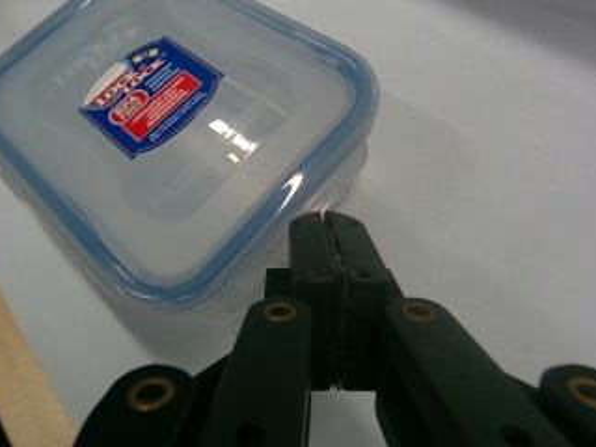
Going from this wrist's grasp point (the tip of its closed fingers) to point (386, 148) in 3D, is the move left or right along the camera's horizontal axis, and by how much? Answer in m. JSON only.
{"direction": "right", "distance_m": 0.029}

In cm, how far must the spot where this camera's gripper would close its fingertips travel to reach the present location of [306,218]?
1.0

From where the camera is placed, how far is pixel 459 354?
61 mm

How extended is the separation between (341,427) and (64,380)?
101 mm

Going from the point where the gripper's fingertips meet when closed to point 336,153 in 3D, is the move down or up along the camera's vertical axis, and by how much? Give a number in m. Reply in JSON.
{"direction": "up", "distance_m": 0.033}

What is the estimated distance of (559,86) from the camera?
0.161 m

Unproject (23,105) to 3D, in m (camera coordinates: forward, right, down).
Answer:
(0.174, -0.121, -0.052)

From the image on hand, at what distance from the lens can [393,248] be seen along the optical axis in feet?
0.476

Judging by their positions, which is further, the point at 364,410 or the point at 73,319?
the point at 73,319

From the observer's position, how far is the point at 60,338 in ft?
0.497

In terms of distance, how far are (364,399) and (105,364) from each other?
93 mm

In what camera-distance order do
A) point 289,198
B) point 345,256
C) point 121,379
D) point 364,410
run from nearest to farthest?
1. point 121,379
2. point 345,256
3. point 364,410
4. point 289,198

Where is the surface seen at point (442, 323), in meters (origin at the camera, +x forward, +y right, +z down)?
(0.070, 0.025, 0.017)

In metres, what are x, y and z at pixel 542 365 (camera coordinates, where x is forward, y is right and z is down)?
(0.124, 0.074, 0.043)

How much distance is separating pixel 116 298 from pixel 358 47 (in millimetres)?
149

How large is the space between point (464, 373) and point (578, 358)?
92mm

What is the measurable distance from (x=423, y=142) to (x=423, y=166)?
0.036ft

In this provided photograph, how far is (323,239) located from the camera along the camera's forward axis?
0.097 metres

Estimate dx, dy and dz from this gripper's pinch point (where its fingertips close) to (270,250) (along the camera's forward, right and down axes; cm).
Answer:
(3.7, -1.6, 0.4)

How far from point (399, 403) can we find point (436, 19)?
6.90 inches

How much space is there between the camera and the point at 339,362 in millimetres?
79

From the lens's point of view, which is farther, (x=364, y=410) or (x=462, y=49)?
(x=462, y=49)

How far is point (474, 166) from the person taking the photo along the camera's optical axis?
153mm

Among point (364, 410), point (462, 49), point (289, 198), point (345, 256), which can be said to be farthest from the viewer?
point (462, 49)

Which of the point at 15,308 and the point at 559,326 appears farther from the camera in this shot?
the point at 15,308

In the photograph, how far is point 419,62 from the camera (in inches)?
6.93

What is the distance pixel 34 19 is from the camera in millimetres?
231
